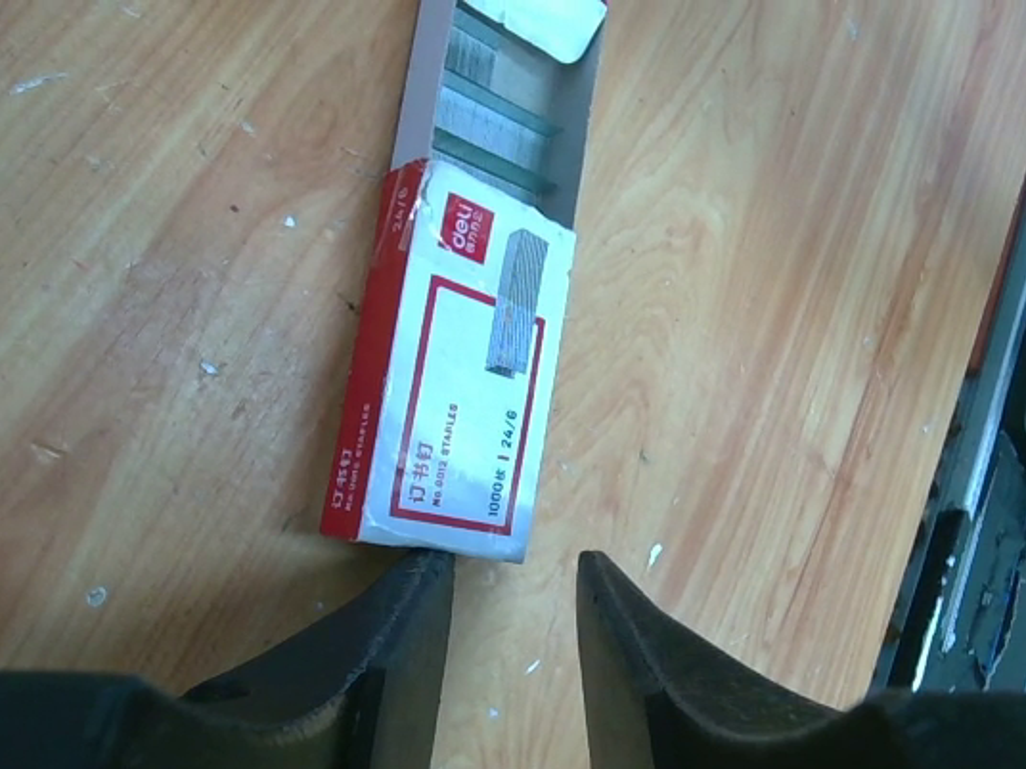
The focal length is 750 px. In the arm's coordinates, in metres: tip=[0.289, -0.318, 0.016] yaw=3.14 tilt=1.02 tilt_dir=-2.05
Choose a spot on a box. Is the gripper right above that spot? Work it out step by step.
Box: at (441, 444)
Going straight down, the gripper lands at: (505, 558)
Error right in the picture ≈ -0.019 m
Error up in the picture ≈ 0.022 m
Picture right, in the arm's axes = (cos(yaw), sin(yaw)) = (cos(3.14), sin(3.14)) = (-1.000, 0.002)
Picture up, in the arm's axes = (-sin(yaw), cos(yaw)) = (-0.002, -1.000)
Move = error right × picture right + error up × picture up = -0.019 × (-1.000, 0.002) + 0.022 × (-0.002, -1.000) = (0.019, -0.022) m
New position = tip + move = (0.289, -0.318) + (0.019, -0.022) = (0.308, -0.340) m
Length of the move = √(0.019² + (-0.022)²) = 0.029 m
Lined up (within 0.02 m)? 0.029 ≥ 0.02, so no
